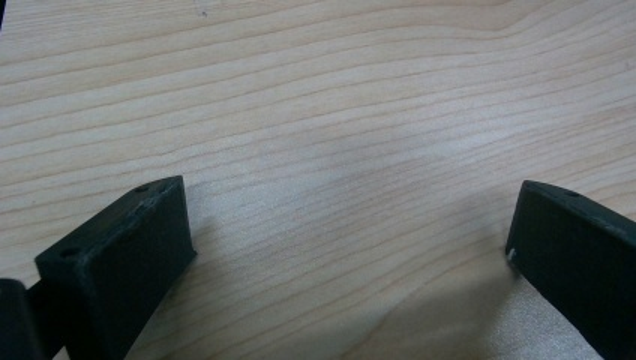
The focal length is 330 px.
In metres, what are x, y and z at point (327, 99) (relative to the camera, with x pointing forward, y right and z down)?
(0.120, 0.004, -0.030)

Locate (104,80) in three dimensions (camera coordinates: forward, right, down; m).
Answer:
(0.122, -0.081, -0.038)

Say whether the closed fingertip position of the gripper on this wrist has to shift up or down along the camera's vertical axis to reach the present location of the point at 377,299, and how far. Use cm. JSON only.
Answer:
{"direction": "down", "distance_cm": 2.6}

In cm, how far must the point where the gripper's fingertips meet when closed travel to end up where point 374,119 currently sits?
3.1

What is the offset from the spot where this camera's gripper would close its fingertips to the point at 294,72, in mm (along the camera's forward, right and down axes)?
(12, -19, -49)

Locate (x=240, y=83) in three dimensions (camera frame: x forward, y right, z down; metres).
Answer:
(0.123, -0.029, -0.037)

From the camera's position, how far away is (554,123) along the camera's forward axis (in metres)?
0.118

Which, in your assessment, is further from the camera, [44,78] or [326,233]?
[44,78]

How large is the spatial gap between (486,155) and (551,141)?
0.025m

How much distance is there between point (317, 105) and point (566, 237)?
0.273 ft

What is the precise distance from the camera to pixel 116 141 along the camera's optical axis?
11.2 centimetres

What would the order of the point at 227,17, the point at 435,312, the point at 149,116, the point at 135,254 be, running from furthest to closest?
the point at 227,17 > the point at 149,116 > the point at 435,312 > the point at 135,254

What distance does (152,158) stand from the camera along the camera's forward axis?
109 millimetres

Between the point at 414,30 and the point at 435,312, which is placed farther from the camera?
the point at 414,30

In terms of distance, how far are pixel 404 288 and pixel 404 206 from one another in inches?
1.00

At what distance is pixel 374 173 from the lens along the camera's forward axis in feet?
0.355

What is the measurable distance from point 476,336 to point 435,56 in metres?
0.102

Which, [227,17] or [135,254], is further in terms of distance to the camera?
[227,17]

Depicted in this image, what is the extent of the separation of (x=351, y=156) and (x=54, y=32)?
0.430 feet

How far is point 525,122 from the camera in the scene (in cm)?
11.8

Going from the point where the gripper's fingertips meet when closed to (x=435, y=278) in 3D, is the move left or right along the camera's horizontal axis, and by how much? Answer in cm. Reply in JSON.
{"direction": "right", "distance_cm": 2.5}

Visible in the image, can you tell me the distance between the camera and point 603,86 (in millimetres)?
125

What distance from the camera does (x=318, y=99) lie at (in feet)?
0.395

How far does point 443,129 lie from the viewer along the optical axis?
0.116 m

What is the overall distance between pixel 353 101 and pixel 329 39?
0.105 ft

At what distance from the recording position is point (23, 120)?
0.373 ft

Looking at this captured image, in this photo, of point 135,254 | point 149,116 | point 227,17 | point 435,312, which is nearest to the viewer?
point 135,254
